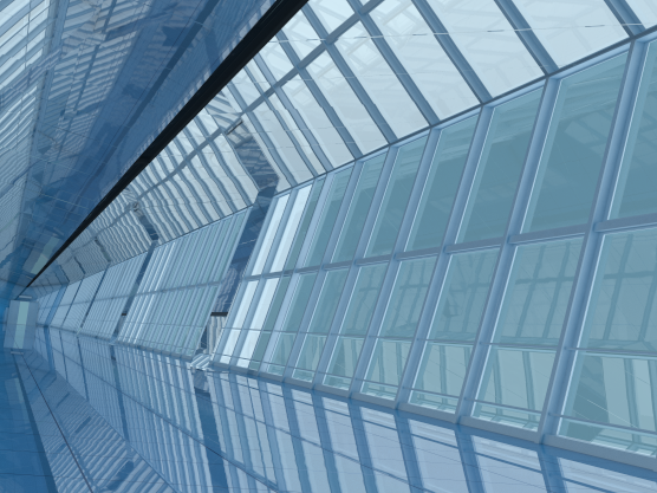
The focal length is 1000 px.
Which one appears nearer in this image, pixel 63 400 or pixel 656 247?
pixel 63 400

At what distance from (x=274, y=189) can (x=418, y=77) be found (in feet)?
36.4

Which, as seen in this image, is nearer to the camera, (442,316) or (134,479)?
(134,479)

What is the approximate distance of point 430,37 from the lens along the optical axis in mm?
10572

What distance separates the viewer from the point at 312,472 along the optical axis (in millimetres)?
6832

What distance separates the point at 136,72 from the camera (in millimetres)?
12093

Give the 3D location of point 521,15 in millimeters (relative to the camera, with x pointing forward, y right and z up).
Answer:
(10094, 1972, 2300)

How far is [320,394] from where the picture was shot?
17181 mm

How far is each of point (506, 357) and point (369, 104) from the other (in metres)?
22.3

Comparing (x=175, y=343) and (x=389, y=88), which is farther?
(x=175, y=343)

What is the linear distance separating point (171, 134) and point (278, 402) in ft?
15.0

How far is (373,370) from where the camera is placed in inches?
1352

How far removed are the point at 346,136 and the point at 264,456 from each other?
1077 centimetres

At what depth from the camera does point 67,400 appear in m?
10.7

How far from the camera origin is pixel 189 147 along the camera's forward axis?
54.8ft

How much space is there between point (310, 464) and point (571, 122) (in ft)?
117

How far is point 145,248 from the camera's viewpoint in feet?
164

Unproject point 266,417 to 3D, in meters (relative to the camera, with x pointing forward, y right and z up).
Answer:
(10.99, -0.65, -1.67)

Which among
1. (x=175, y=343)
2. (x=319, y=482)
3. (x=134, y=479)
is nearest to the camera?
(x=134, y=479)

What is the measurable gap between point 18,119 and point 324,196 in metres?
8.18

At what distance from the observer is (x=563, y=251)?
38.1 metres

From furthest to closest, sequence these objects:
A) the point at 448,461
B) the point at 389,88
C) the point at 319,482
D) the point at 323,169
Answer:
1. the point at 323,169
2. the point at 389,88
3. the point at 448,461
4. the point at 319,482

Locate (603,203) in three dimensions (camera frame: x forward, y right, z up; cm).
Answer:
(1165, 303, 51)
